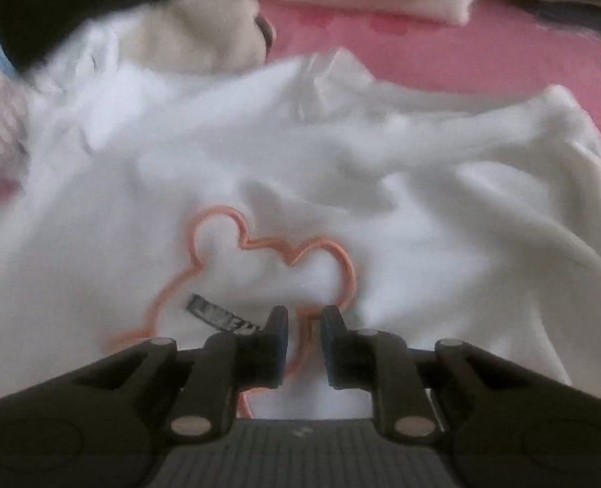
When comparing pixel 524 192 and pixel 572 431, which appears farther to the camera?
pixel 524 192

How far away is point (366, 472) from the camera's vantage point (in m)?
0.050

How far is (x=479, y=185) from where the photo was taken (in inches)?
7.09

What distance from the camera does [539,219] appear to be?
0.161 m

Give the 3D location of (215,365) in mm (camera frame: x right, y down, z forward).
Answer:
(-19, 27, 81)

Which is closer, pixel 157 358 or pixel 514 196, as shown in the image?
pixel 157 358

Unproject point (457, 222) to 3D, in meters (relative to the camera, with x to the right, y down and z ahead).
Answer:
(0.079, -0.011, 0.179)

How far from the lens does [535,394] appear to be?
0.203ft

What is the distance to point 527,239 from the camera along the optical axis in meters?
0.163

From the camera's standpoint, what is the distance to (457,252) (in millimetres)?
172

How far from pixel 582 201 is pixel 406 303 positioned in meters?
0.114

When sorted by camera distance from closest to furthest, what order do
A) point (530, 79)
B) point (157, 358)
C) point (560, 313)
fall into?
point (157, 358)
point (560, 313)
point (530, 79)

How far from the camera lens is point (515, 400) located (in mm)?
62

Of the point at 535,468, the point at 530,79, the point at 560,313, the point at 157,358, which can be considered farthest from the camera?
the point at 530,79

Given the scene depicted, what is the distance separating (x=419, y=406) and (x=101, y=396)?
0.203 ft

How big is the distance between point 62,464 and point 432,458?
0.196 feet

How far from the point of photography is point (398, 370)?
0.079 m

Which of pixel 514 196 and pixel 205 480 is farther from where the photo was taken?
pixel 514 196

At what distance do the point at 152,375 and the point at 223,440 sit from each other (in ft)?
0.086

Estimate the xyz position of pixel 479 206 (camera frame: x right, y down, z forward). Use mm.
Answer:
(91, -19, 178)

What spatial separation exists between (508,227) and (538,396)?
12.6 centimetres

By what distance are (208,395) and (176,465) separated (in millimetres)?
20

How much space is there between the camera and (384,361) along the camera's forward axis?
3.29 inches
